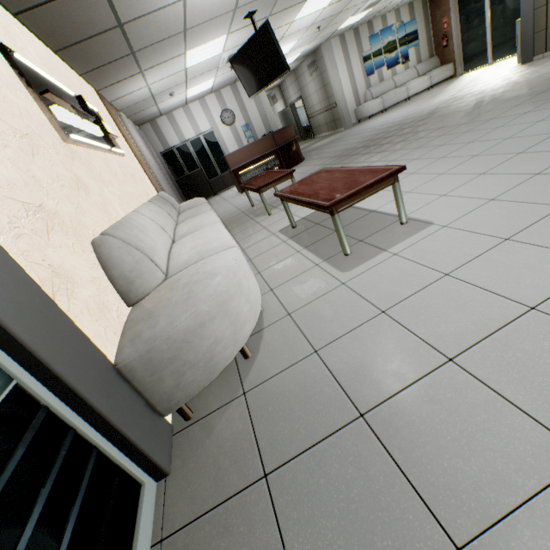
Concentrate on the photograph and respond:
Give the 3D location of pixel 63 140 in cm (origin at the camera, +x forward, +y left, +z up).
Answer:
(245, 189, 120)

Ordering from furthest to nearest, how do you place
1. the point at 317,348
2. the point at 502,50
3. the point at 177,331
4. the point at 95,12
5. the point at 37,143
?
the point at 502,50 > the point at 95,12 > the point at 37,143 > the point at 317,348 > the point at 177,331

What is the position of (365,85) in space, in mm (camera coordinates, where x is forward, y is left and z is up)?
(11898, -3923, 8199)

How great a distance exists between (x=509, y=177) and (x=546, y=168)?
26cm

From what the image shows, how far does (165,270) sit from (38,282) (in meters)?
0.95

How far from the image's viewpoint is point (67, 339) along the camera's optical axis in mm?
1199

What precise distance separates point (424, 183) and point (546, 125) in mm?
1569

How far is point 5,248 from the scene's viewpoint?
117 centimetres

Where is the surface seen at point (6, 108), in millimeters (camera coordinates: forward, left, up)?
(1795, 1753, 1085)

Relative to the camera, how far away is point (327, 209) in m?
2.29

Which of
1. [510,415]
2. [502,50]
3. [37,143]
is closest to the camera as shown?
[510,415]

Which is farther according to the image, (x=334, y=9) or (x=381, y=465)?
(x=334, y=9)

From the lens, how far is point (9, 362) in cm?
99

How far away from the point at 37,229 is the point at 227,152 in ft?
35.7

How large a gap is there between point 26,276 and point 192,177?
1044 cm

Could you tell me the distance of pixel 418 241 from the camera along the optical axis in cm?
227

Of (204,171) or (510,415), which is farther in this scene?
(204,171)

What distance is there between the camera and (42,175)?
1.79m

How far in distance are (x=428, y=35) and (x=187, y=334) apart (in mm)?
16600

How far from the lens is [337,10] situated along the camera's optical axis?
7.81 m

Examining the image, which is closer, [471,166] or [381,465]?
[381,465]

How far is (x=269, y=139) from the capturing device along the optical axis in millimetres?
8336

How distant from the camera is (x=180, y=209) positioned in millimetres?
6137
